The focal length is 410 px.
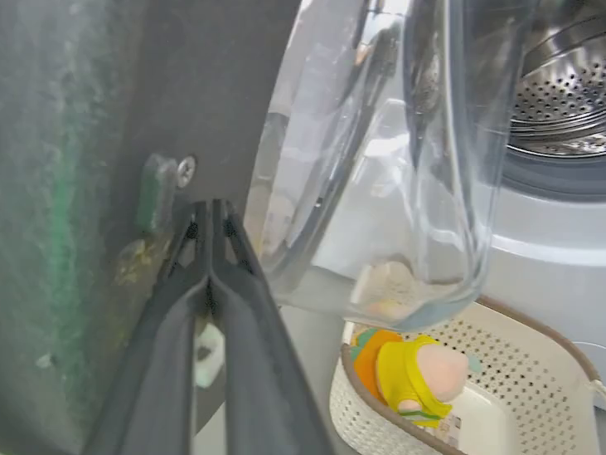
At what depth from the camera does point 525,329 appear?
2.023 feet

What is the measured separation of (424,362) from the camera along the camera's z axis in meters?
0.543

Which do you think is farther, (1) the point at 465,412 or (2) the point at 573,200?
(1) the point at 465,412

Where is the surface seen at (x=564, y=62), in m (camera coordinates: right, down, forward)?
(0.450, -0.288, 0.761)

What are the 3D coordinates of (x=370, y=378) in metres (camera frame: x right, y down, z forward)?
(0.083, 0.197, 0.575)

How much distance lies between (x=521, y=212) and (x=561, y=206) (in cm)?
4.1

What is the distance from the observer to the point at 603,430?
53.9cm

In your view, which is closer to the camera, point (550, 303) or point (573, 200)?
point (573, 200)

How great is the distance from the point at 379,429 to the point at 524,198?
32.5 cm

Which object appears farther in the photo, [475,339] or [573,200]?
[475,339]

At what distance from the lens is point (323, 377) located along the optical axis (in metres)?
0.604

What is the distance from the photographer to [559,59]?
76.1 cm

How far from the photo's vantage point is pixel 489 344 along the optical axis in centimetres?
65.0

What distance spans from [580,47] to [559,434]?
1.984 ft

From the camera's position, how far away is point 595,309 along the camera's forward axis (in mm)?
587

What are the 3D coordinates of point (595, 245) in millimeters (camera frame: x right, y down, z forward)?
(348, 20, 554)

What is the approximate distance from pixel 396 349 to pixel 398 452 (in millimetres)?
124

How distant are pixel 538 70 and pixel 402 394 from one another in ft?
2.021

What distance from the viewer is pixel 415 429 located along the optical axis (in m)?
0.456

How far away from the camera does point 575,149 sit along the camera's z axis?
52.1 centimetres

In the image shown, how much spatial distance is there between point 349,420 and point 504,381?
0.904 ft
